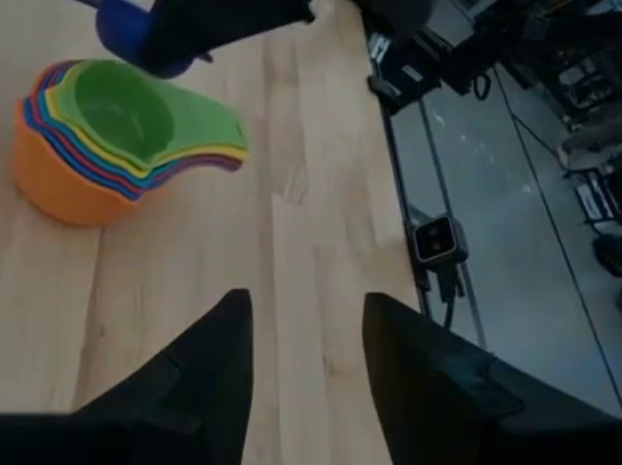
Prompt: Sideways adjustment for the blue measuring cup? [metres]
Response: left by 0.080 m

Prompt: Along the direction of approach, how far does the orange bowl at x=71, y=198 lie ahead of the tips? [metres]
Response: roughly 0.164 m

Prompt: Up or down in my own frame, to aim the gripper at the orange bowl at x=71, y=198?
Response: down

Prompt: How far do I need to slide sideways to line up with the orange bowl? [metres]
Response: left by 0.116 m

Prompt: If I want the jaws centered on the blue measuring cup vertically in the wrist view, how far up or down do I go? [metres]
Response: up by 0.066 m

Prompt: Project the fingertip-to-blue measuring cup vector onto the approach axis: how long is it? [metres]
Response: roughly 0.158 m

